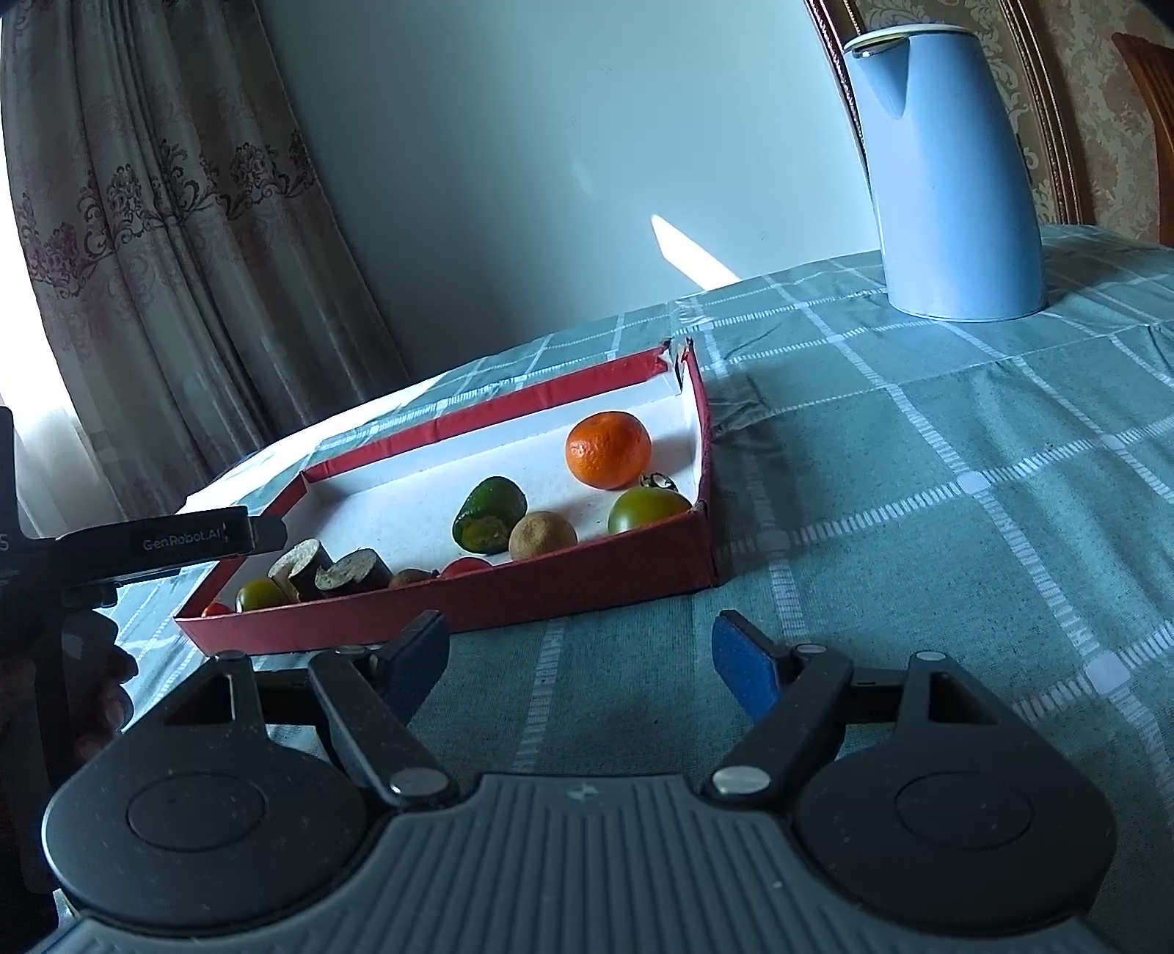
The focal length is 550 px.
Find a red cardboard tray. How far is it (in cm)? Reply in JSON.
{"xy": [393, 494], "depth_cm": 37.2}
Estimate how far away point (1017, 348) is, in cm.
25.3
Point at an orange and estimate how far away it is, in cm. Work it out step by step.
Pixel: (609, 445)
Edge pixels: (565, 450), (651, 450)
Apparent size = 651 − 565 = 86 px
Real size ≈ 4.3 cm
Depth = focal length × real size ÷ apparent size = 550 × 4.3 ÷ 86 = 27.5 cm
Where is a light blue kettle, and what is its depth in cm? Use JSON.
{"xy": [947, 177], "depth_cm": 26.7}
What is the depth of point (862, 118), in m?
0.310
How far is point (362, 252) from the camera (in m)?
1.235
